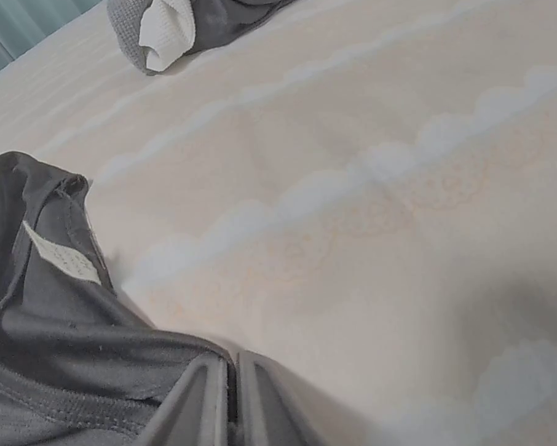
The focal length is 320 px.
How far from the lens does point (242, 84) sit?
0.168 m

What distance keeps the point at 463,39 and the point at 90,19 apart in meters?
0.837

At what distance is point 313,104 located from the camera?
0.139m

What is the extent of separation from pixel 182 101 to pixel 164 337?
0.144m

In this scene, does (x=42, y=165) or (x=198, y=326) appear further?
(x=42, y=165)

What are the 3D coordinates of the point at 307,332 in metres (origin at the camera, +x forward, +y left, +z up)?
(0.085, -0.008, -0.029)

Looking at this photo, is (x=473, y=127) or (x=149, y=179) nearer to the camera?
(x=473, y=127)

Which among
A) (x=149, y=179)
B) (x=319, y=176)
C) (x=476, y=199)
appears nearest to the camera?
(x=476, y=199)

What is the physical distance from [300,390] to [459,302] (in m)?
0.046

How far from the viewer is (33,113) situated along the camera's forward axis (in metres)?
0.280

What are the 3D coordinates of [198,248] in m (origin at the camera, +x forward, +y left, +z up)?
(0.111, 0.028, -0.009)

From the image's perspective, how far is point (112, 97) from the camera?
0.219 meters

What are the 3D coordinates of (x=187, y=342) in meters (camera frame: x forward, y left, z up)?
(0.081, 0.024, -0.033)

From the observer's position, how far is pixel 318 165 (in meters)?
0.117

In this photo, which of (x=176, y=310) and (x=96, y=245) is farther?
(x=96, y=245)

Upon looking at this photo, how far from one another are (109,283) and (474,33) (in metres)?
0.208

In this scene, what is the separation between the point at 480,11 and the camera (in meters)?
0.148

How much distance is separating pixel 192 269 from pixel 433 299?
0.244 feet

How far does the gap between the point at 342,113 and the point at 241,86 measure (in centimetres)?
6.7

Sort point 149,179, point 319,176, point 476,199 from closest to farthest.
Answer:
point 476,199, point 319,176, point 149,179

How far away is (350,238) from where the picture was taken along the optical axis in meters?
0.098

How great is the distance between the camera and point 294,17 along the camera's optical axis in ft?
0.673

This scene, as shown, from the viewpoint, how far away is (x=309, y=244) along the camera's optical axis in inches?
3.94
